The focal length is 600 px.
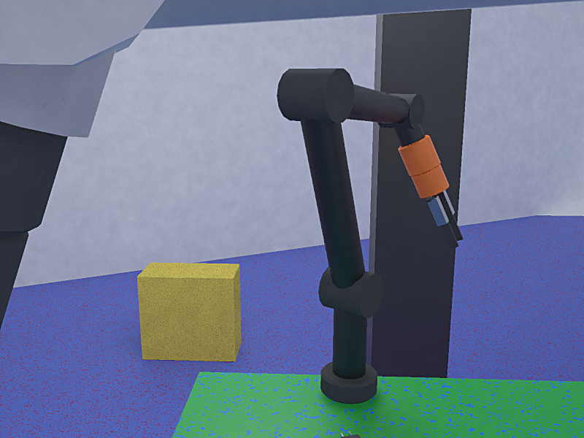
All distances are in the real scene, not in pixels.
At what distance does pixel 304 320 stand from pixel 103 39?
8.983 feet

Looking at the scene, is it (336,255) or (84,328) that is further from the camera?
(84,328)

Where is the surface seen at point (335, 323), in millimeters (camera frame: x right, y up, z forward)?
(70, -168, 971)

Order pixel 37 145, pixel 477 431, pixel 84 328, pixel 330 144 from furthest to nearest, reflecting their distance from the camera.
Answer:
pixel 84 328 → pixel 477 431 → pixel 330 144 → pixel 37 145

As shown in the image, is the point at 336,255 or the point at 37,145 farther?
the point at 336,255

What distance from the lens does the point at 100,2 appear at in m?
0.189

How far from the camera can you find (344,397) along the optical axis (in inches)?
37.97

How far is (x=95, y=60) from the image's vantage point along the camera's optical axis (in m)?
0.226

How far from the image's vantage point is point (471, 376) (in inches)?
92.18

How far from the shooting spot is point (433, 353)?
1718 millimetres

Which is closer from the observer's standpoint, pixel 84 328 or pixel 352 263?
pixel 352 263

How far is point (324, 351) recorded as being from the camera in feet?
8.367

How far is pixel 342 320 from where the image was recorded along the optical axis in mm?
957

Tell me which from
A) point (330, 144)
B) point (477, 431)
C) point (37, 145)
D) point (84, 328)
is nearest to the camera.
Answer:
point (37, 145)

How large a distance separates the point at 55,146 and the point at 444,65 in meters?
1.426

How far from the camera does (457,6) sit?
0.907ft

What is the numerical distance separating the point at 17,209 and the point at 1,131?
3.2 centimetres

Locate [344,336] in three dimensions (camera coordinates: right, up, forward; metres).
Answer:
(0.084, -0.189, 0.962)

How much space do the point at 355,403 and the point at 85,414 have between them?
56.55 inches

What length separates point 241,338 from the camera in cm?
267.7

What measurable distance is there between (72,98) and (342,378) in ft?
2.733

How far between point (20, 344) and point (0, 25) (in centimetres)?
273.5

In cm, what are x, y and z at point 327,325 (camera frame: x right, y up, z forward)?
(16.6, -49.8, 281.5)
